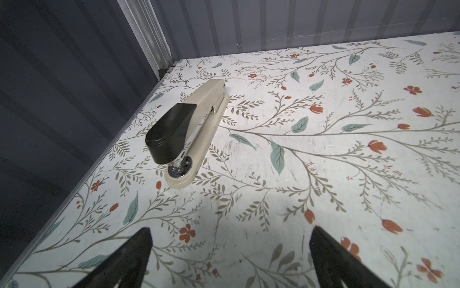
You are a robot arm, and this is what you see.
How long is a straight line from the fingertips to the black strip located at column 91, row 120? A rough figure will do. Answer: 0.32 m.
